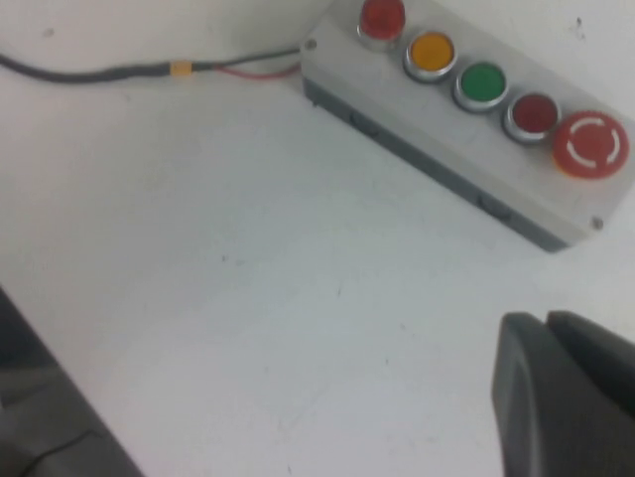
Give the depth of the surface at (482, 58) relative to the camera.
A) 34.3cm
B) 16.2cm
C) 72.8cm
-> A)
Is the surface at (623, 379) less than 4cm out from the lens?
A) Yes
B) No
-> B)
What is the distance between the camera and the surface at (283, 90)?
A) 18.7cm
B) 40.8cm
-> B)
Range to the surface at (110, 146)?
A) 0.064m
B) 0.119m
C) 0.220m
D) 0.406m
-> D)
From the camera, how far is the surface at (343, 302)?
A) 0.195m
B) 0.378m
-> B)
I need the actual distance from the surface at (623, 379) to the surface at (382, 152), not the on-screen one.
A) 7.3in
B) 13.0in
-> B)
